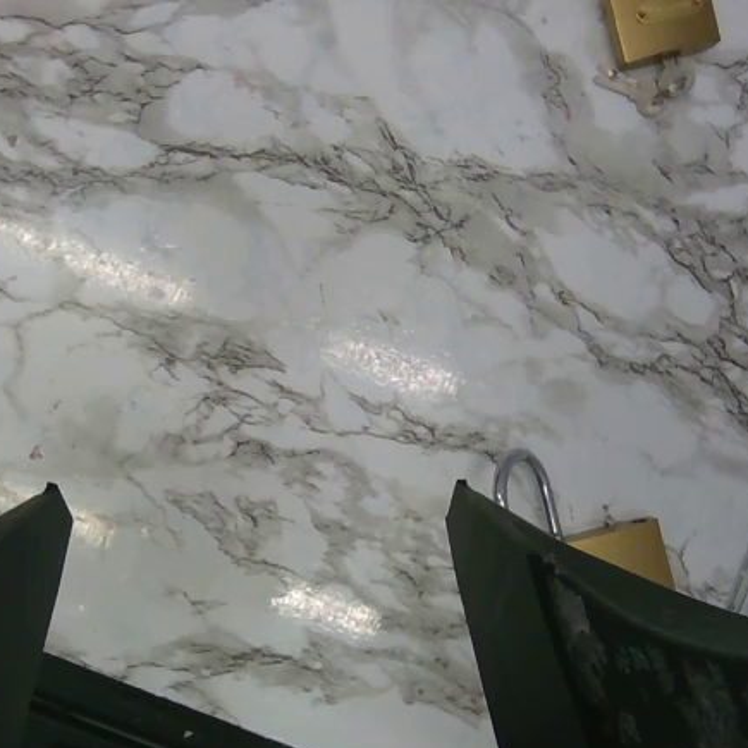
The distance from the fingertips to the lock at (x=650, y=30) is 39.2cm.
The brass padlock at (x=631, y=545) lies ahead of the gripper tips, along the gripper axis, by 10.7cm.
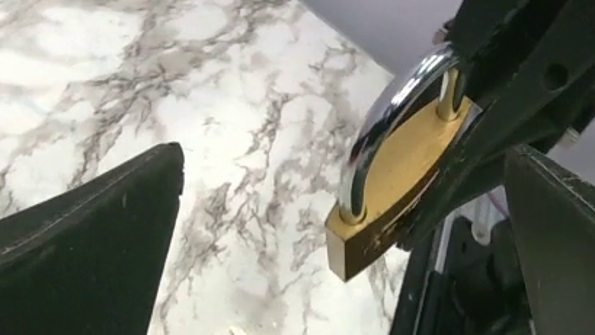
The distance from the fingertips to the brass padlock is 4.7cm.
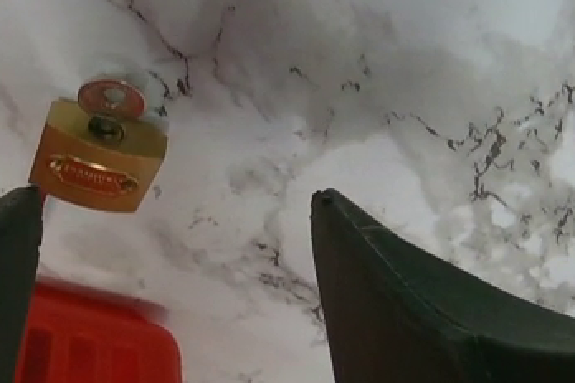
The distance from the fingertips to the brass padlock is 2.2cm.
